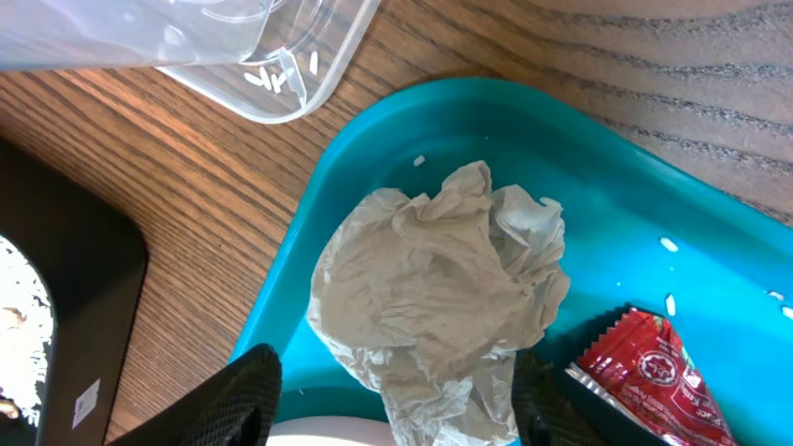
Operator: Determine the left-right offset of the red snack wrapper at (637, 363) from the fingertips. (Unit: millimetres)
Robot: 68 mm to the right
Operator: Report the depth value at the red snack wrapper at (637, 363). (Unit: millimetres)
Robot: 112 mm
